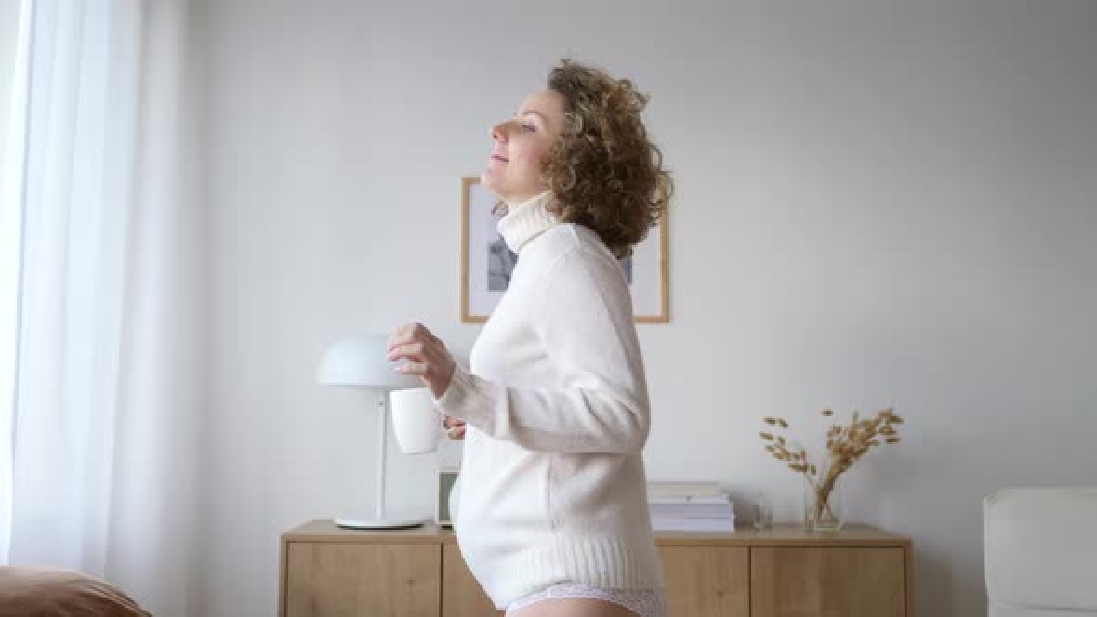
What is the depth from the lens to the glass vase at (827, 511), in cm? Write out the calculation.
Edge pixels: (811, 488), (811, 532)
Actual size across the view ≈ 13.7 cm
Size in pixels = 532 - 488 = 44 px
Focal length ≈ 960 px
Depth = focal length × actual size / size in pixels = 960 × 13.7 / 44 = 298.9 cm
